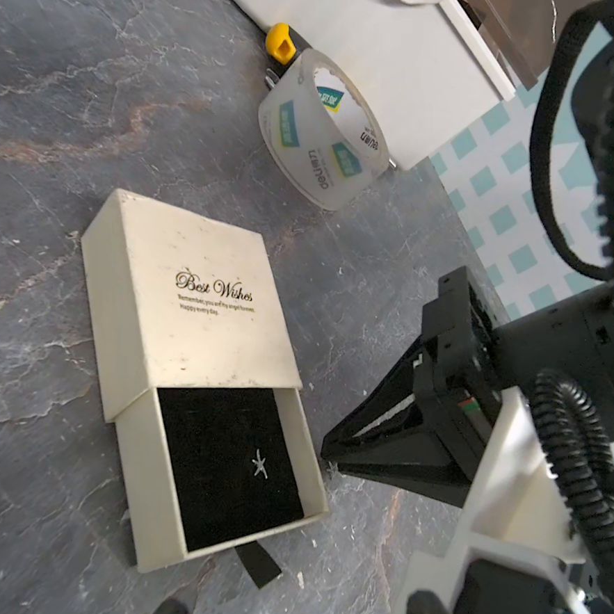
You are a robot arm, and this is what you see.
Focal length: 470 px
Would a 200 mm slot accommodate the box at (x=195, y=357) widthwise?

yes

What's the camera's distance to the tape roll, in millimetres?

334 mm

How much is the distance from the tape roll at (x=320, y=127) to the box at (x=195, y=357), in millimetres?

227 mm

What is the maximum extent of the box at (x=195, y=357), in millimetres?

133 mm

